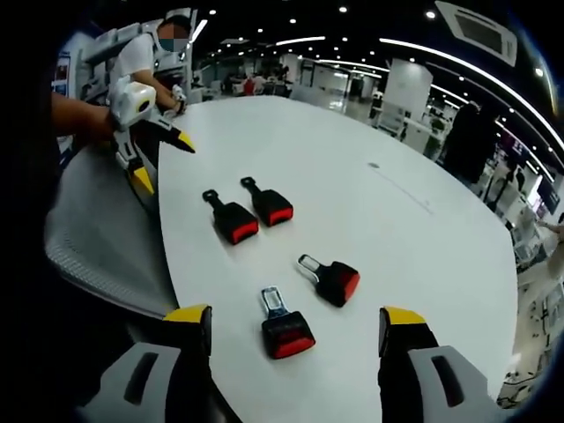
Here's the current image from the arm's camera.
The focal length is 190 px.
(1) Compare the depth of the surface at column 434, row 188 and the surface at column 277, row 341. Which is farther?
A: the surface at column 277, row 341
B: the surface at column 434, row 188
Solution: B
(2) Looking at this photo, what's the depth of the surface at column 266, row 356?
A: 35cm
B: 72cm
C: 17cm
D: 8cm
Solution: C
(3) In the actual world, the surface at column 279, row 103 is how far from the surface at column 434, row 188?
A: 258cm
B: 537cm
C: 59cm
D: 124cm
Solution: D
